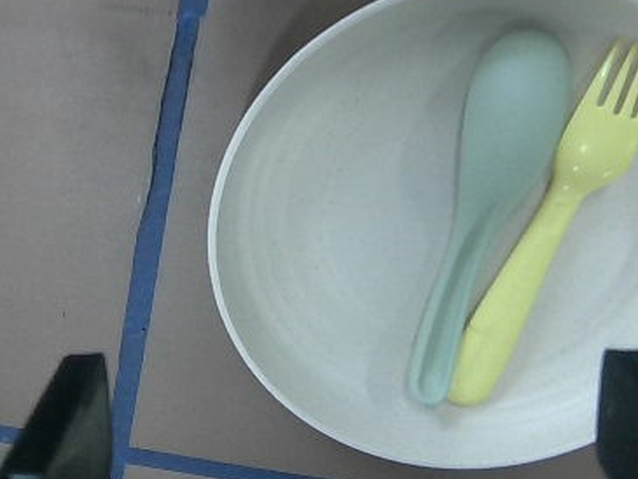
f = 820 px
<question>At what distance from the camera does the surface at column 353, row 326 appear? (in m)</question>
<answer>approximately 0.333 m</answer>
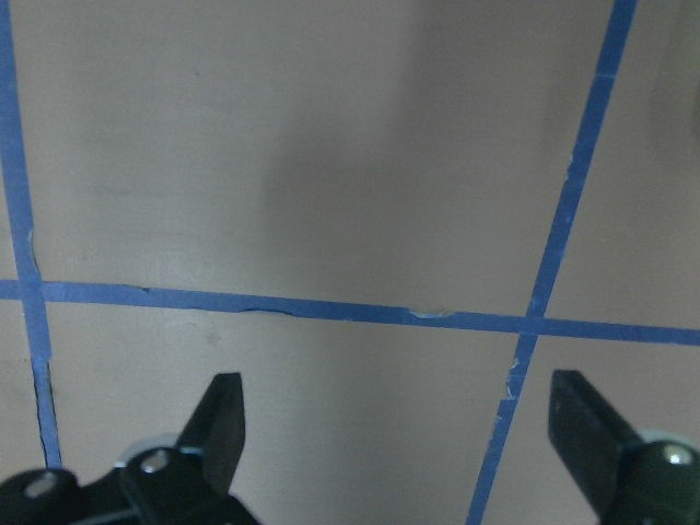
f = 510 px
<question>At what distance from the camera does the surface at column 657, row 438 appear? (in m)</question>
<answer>approximately 0.290 m</answer>
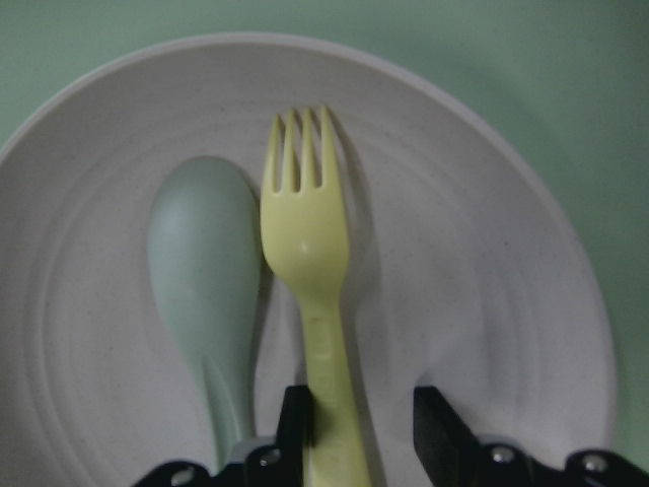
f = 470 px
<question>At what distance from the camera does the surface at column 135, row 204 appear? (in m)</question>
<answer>approximately 0.155 m</answer>
